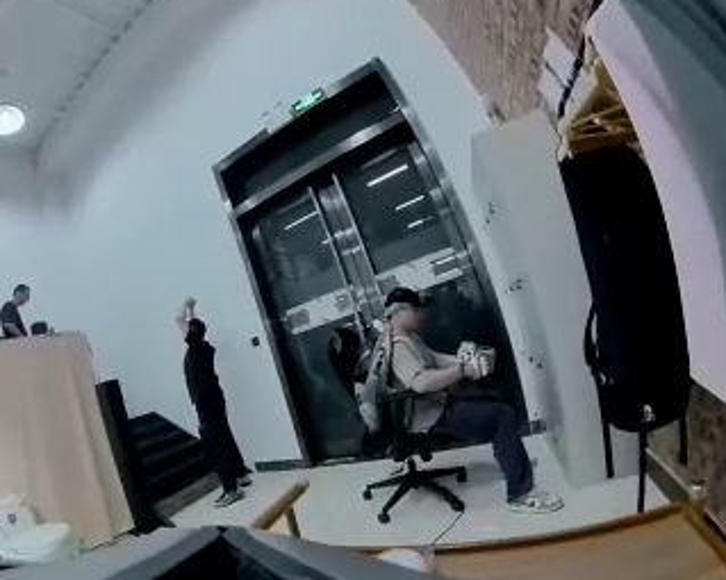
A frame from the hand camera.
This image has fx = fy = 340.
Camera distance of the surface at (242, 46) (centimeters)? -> 335.1
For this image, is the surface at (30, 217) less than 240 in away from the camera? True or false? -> true
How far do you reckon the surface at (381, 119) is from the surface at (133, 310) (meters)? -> 3.426
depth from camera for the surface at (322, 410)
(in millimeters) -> 3171
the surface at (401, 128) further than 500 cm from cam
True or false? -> false
